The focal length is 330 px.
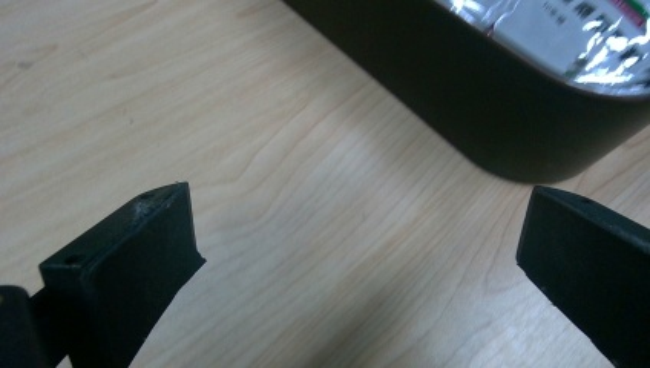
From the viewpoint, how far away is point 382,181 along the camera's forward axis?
0.169m

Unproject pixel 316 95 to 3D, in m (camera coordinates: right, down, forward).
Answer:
(-0.005, -0.052, 0.194)

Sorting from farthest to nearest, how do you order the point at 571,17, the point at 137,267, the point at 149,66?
the point at 149,66, the point at 571,17, the point at 137,267

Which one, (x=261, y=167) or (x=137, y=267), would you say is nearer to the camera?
(x=137, y=267)

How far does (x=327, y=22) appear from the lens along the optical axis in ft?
0.676

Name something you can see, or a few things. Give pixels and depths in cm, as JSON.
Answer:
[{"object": "foil packet", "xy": [569, 37], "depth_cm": 13.7}]

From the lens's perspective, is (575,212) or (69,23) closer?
(575,212)

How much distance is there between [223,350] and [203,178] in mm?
82

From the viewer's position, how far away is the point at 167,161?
0.576 feet

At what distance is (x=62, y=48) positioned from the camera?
8.51 inches

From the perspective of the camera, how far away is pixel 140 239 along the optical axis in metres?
0.067

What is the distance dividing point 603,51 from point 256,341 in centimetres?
18.4

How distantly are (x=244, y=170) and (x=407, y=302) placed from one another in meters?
0.101

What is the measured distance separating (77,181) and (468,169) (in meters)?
0.202

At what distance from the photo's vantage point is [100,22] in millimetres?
228

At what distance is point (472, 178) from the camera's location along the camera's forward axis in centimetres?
16.8

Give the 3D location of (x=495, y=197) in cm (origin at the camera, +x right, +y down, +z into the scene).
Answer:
(8.4, 0.6, 16.4)

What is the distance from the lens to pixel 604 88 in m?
0.133
